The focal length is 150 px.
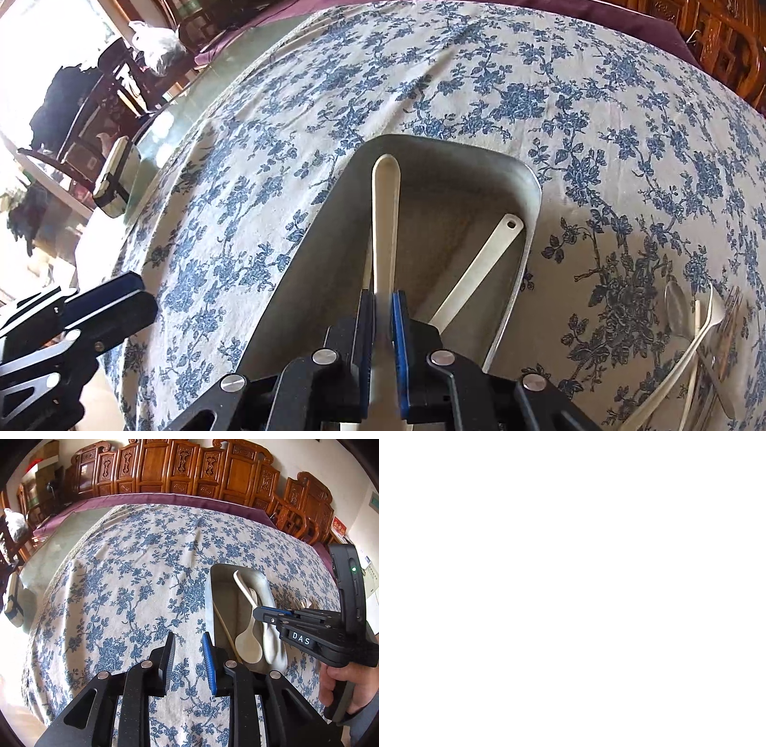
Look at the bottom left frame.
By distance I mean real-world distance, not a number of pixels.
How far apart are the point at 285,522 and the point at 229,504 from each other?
439 mm

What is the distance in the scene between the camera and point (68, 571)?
10.87 inches

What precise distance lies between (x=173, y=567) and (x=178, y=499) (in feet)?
2.719

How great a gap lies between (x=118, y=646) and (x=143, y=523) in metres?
0.385

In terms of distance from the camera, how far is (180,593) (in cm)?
28.2

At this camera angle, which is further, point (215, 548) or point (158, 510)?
point (158, 510)

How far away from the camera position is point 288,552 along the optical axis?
0.452m

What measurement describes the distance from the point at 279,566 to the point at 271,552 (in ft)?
0.217

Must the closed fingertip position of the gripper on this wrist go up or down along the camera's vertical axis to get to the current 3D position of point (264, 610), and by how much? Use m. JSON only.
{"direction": "up", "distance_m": 0.021}

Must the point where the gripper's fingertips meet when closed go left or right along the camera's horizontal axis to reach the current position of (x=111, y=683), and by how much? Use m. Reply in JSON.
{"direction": "left", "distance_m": 0.043}

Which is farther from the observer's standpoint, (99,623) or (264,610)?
(99,623)

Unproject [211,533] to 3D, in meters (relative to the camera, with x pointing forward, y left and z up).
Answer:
(0.424, -0.069, 0.213)

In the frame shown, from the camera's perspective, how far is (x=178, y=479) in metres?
0.869

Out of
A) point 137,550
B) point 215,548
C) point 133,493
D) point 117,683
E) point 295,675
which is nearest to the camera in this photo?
point 117,683

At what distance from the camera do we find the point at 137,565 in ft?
1.010

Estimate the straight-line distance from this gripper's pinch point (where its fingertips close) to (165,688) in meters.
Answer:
0.066

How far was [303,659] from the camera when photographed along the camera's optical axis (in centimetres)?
23.1

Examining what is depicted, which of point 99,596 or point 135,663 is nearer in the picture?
point 135,663

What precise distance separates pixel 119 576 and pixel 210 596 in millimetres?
199

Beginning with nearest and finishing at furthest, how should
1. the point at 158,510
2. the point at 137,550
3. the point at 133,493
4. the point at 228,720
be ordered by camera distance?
the point at 228,720 → the point at 137,550 → the point at 158,510 → the point at 133,493

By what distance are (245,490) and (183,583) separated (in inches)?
45.36

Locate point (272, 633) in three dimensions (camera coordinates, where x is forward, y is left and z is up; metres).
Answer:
(0.204, -0.134, -0.053)

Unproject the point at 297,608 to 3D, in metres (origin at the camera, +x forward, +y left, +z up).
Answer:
(0.305, -0.281, -0.020)

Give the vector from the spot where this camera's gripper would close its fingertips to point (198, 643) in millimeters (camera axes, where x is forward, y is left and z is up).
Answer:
(104, -15, -37)

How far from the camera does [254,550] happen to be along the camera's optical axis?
408 mm

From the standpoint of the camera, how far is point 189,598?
0.280 m

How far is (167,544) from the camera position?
14.38 inches
